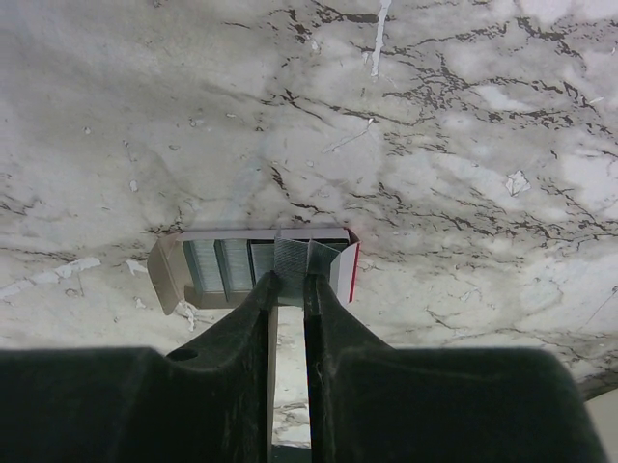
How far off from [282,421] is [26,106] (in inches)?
9.84

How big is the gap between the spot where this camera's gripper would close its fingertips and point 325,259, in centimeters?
1.5

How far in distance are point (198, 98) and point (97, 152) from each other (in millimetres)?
42

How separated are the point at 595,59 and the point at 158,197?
150mm

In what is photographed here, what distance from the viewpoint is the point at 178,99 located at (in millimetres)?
117

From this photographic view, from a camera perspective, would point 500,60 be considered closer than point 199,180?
Yes

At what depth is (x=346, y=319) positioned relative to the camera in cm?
9.5

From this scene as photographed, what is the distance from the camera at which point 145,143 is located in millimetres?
126

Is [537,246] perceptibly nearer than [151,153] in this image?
No

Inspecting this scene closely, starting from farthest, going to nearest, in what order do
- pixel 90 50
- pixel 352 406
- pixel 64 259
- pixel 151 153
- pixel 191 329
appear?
pixel 191 329
pixel 64 259
pixel 151 153
pixel 90 50
pixel 352 406

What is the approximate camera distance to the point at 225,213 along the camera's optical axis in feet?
0.484

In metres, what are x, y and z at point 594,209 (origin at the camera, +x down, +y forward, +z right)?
(-0.010, 0.153, 0.116)

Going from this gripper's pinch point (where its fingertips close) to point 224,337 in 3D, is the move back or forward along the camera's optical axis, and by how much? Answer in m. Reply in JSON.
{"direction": "back", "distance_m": 0.064}

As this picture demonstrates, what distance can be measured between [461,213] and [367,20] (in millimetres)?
83

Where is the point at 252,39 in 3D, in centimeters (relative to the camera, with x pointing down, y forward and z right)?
(-5.5, 10.6, -1.6)

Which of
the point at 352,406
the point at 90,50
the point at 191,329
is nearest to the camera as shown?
the point at 352,406

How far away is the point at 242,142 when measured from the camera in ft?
0.418

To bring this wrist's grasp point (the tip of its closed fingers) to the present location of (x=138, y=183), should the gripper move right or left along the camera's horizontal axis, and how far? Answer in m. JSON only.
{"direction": "left", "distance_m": 0.055}

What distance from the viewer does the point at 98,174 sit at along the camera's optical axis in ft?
0.438

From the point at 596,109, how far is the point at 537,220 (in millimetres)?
48

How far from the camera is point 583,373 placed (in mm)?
247

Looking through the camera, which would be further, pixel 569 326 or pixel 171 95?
pixel 569 326

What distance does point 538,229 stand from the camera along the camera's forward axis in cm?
16.0

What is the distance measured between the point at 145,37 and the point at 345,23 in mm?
56

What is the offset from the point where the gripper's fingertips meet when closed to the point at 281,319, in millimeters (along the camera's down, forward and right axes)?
(26, 46, -8)

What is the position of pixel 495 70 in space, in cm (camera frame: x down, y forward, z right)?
(-5.0, 11.5, 5.6)

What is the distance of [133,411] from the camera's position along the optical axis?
31 millimetres
